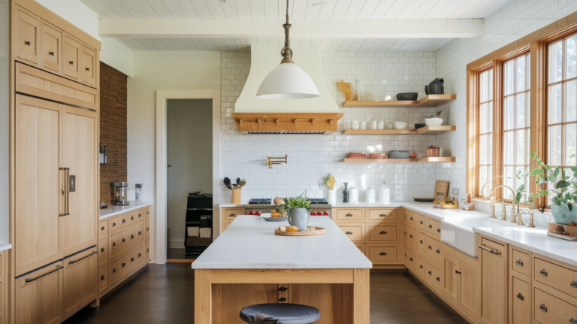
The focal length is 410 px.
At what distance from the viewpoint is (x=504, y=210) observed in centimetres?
436

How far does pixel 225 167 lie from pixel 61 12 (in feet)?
10.7

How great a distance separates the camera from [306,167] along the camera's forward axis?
21.7 feet

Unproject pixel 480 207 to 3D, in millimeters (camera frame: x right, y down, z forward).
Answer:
(2447, 575, 5188)

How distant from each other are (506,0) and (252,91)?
333 cm

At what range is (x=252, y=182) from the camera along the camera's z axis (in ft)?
21.6

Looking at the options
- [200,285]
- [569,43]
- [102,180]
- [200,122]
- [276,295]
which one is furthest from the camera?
[200,122]

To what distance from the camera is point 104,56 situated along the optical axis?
220 inches

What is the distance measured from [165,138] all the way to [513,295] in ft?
16.9

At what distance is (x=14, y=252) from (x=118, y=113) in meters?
3.37

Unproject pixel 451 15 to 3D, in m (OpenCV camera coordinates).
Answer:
(1.99, -1.79, 4.98)

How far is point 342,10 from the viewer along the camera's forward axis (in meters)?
4.78

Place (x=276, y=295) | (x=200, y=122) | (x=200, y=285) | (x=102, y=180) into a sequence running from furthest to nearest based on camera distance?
1. (x=200, y=122)
2. (x=102, y=180)
3. (x=276, y=295)
4. (x=200, y=285)

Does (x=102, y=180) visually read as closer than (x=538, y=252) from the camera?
No

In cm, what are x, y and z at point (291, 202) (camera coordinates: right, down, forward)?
(2, 36, 365)

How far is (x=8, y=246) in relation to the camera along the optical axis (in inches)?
122

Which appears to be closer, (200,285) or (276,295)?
(200,285)

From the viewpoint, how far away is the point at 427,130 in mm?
5965

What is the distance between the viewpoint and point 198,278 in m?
2.50

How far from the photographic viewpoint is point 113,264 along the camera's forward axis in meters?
5.02

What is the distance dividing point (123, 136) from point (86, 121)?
7.02 ft

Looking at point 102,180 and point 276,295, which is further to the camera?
point 102,180

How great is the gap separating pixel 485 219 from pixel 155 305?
3.87 m
